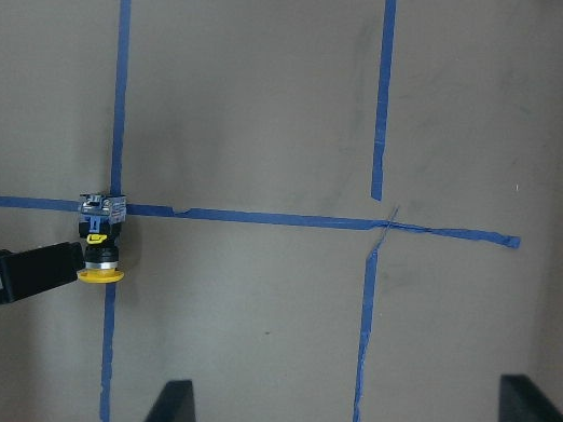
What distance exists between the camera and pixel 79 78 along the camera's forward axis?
1.549 feet

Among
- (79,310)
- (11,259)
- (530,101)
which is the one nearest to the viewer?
(11,259)

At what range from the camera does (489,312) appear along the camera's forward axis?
18.11 inches

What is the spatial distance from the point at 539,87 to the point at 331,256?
24.4 centimetres

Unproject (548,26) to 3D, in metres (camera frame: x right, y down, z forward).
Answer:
(0.241, -0.167, 0.439)

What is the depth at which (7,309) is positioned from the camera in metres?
0.492

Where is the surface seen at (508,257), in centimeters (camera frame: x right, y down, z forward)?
(21.1, 4.3, 45.5)

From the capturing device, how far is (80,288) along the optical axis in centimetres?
48.6

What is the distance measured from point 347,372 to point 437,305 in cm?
10.6

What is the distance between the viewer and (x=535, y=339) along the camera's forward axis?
0.459 m

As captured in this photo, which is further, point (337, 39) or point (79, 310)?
point (79, 310)

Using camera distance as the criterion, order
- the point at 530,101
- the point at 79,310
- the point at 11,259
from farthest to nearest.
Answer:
1. the point at 79,310
2. the point at 530,101
3. the point at 11,259

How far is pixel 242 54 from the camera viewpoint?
46.0 cm

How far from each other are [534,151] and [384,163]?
13.7 cm

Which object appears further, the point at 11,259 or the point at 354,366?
the point at 354,366

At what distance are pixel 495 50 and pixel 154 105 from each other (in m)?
0.315

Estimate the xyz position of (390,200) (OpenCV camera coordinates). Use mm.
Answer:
(101, -10, 460)

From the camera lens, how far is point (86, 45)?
470mm

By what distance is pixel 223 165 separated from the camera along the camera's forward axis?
1.537ft

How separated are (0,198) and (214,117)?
21.7cm

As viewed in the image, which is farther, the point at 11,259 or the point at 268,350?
the point at 268,350

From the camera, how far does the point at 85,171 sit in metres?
0.478

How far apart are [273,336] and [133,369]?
0.455 feet
